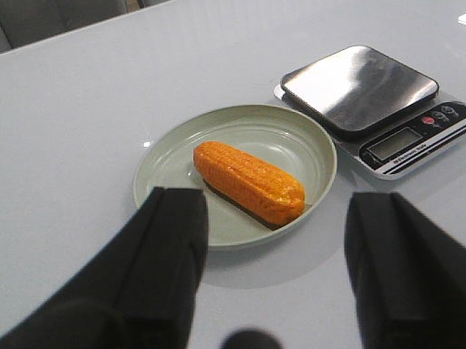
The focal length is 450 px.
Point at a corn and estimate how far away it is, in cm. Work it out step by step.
Location: (264, 189)
Endpoints: (234, 202), (262, 160)
Size in pixels = sqrt((262 - 234)^2 + (202 - 160)^2) = 50 px
Real size ≈ 4.6 cm
Distance from the camera = focal length * real size / size in pixels = 450 * 4.6 / 50 = 41.4 cm
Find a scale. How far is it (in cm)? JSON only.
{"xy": [383, 112], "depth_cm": 46.3}
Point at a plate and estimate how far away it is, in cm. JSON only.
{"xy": [278, 135], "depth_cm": 49.5}
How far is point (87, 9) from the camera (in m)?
1.027
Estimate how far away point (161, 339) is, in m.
0.076
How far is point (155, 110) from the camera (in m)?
0.582
